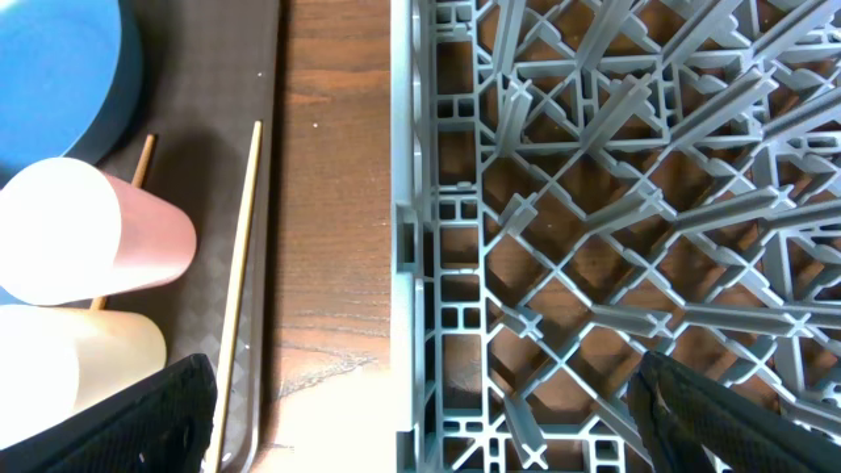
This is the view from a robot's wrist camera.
Relative to where the gripper currently aims, the blue plate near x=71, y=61 lies 0.27 metres left and 0.06 metres up.
The side-to-side move that centers the gripper on the pink cup is 0.16 metres left.
The blue plate has a depth from the camera of 0.33 metres.
Only counting the approach direction, the pink cup is forward of the fingertip plane by 0.12 metres.
